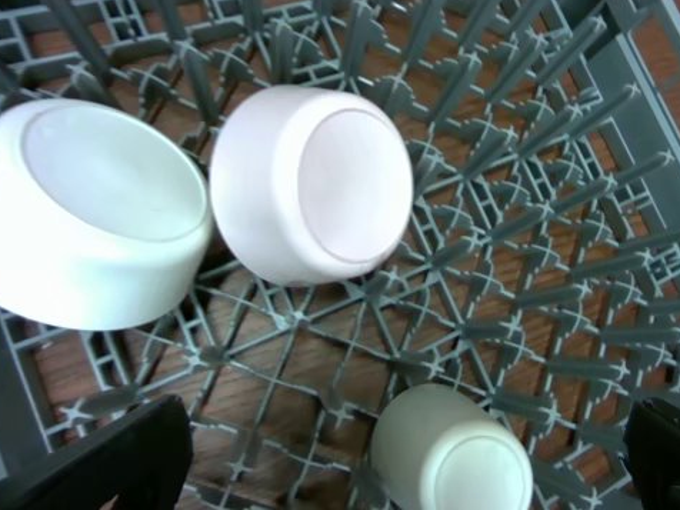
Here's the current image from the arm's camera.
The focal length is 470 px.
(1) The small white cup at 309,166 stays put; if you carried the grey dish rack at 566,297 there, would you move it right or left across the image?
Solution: left
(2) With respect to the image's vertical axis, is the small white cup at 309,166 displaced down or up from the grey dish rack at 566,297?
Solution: up
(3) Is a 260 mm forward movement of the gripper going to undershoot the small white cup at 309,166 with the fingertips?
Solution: no
